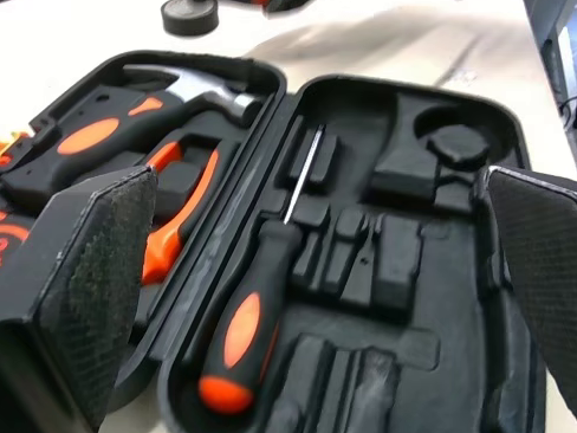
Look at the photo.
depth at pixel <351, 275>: 0.223 m
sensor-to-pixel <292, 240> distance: 0.223 m
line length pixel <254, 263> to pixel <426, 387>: 0.092 m
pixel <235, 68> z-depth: 0.321 m
